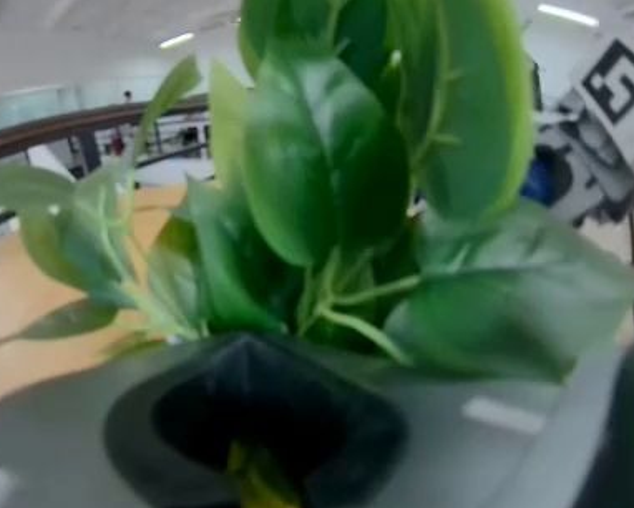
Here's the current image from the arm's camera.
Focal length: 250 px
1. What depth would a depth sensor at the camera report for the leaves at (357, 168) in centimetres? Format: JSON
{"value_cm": 9.0}
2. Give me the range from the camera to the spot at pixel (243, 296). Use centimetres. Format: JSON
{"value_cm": 10.1}
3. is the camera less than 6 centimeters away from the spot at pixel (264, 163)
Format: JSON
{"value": false}
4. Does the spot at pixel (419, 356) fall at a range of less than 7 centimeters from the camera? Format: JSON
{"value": false}
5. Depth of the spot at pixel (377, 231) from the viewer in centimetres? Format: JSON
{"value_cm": 10.3}
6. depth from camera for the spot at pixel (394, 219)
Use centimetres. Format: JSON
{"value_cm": 10.2}
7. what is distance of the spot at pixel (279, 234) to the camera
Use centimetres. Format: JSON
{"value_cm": 9.6}
